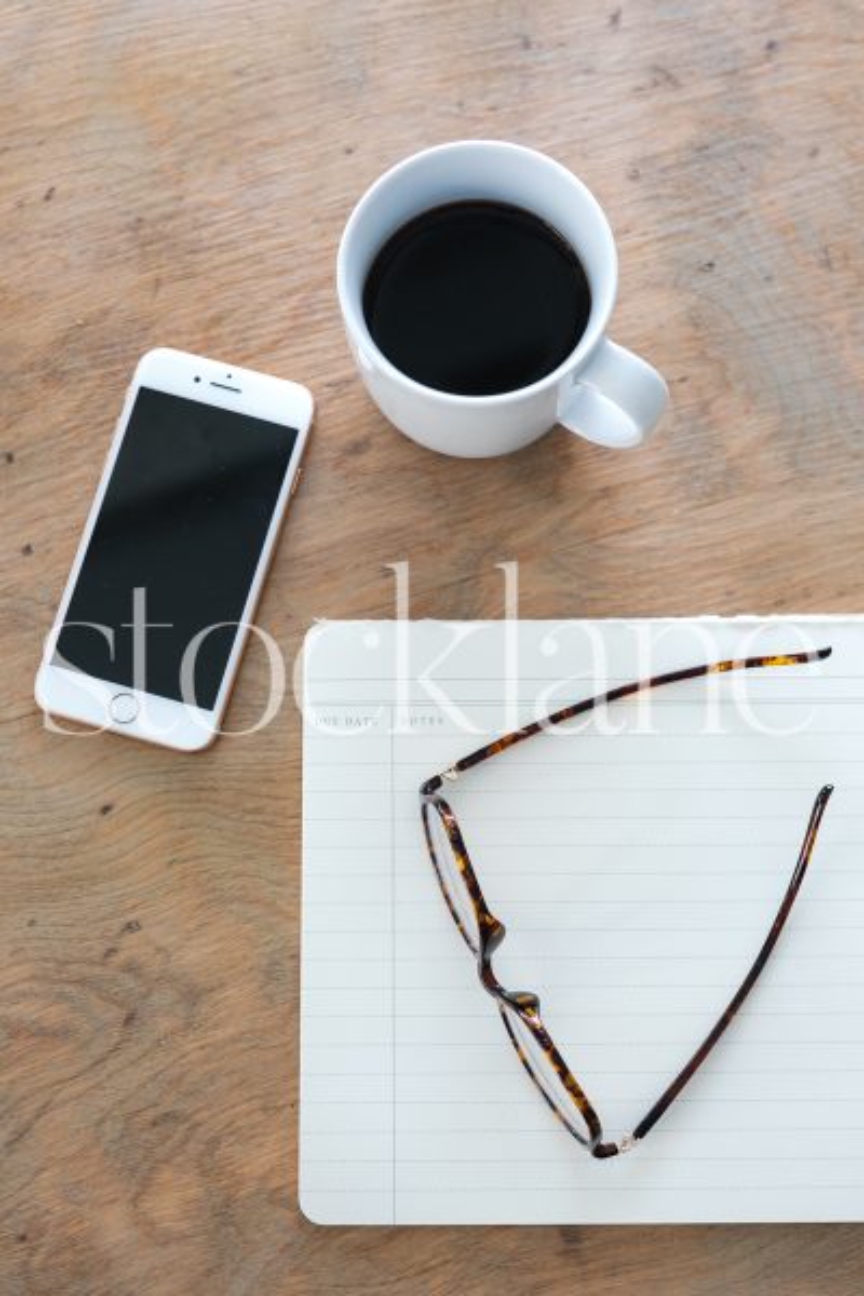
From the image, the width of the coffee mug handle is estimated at 1.2 inches.
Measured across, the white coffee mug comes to 3.6 inches.
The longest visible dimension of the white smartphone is 5.4 inches.
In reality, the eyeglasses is 5.9 inches wide.
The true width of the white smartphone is 2.6 inches.
